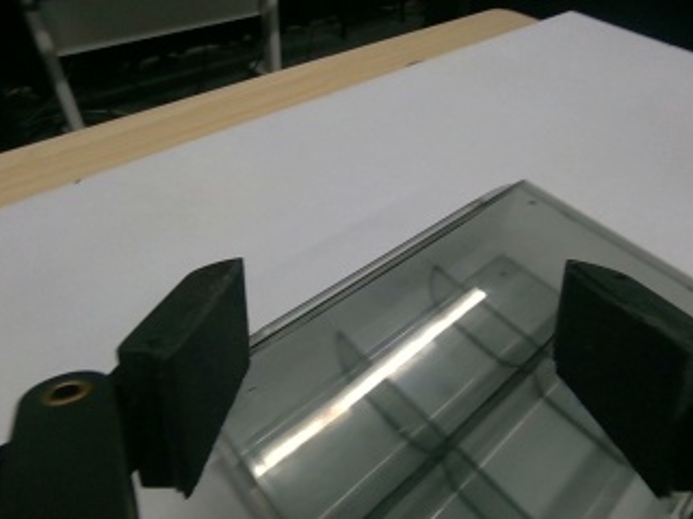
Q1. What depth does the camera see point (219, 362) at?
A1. Around 8.3 centimetres.

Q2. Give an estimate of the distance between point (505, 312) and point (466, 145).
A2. Around 16.0 centimetres.

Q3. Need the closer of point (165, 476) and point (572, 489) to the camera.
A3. Point (165, 476).

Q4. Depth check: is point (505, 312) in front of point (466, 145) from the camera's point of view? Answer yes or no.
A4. Yes.

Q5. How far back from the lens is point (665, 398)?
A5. Around 6.8 centimetres.

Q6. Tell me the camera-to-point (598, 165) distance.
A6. Around 33.9 centimetres.

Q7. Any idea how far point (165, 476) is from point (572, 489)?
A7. Around 16.9 centimetres.

